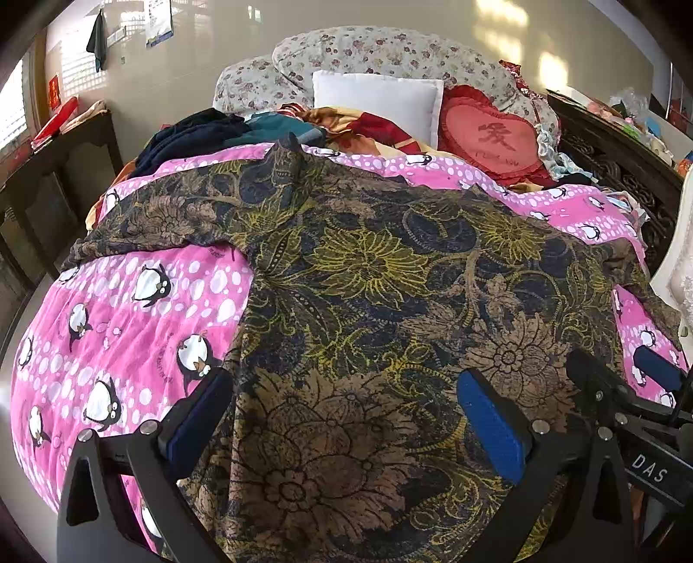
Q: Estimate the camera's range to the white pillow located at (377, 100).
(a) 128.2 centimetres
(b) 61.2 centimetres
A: (b)
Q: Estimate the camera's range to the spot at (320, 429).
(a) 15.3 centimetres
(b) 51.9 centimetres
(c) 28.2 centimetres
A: (a)
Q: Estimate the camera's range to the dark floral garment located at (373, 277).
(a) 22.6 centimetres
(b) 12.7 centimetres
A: (a)
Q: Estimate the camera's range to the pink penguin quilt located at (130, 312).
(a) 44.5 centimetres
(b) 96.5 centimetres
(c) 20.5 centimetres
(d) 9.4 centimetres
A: (c)
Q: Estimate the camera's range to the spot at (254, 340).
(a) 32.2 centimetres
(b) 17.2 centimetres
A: (b)
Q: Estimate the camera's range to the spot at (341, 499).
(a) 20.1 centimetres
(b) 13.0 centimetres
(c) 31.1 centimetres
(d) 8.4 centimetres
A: (b)
